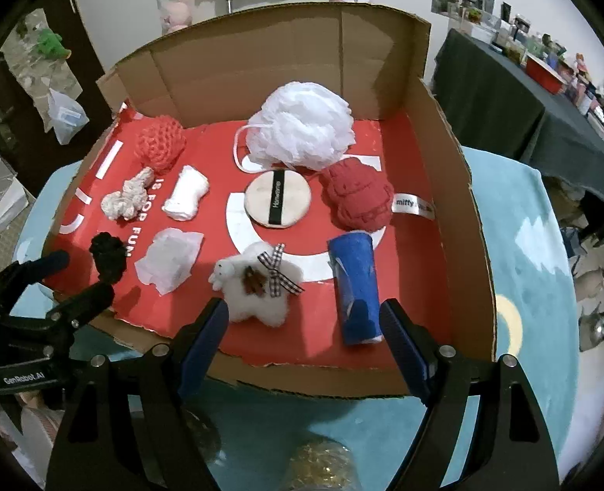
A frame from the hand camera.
Input: Work out how far point [202, 414] is from the camera's viewpoint. No need to be exact.
Output: 0.13 m.
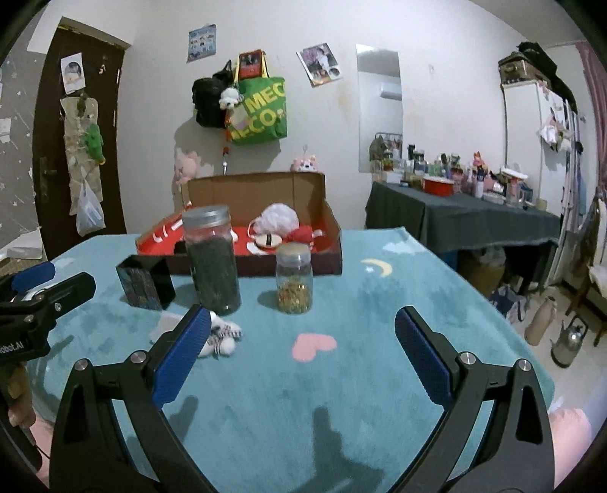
Input: Work out how far point [456, 255] is from the camera's viewpoint. No need to be exact.
Output: 1.13 m.
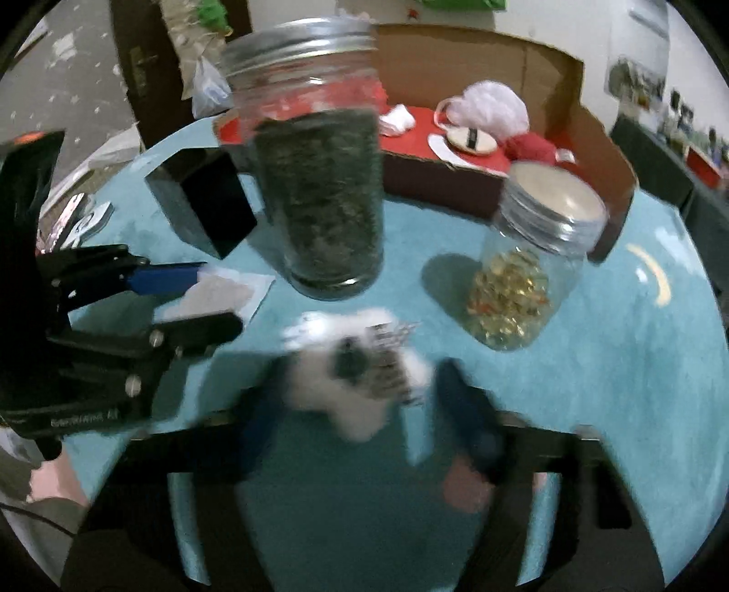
Input: Work out how far point [530, 100] is from the camera's viewpoint. No need to be exact.
Output: 0.26 m.
